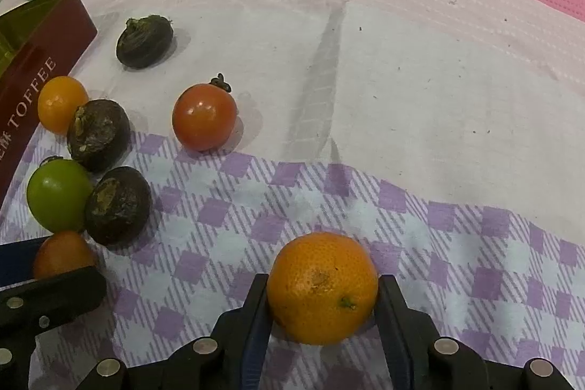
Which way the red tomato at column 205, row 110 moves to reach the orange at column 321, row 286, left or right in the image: right.
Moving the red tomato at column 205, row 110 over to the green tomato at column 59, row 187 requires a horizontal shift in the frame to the left.
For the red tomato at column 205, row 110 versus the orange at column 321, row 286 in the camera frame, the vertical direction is up.
